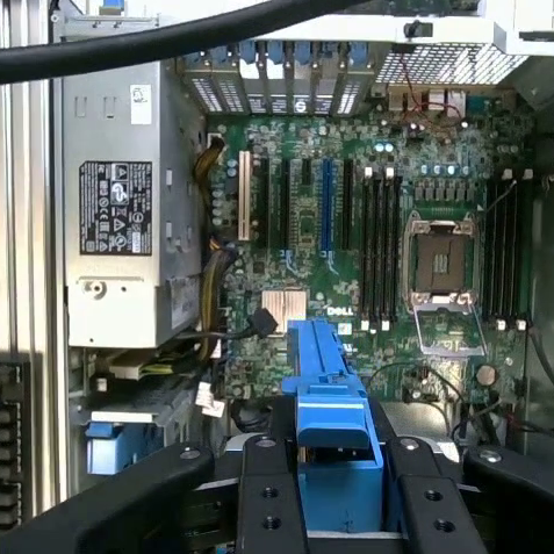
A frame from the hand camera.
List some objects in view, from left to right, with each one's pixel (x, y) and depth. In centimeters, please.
- silver power supply: [130, 136], 30.9 cm
- green motherboard: [393, 230], 45.8 cm

